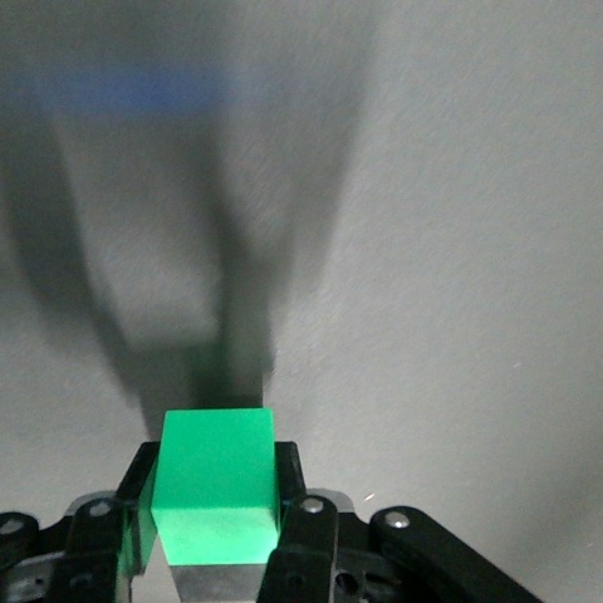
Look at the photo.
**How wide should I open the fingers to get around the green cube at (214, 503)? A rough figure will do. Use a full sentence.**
To fit around the green cube at (214, 503), the fingers should spread 3 cm.

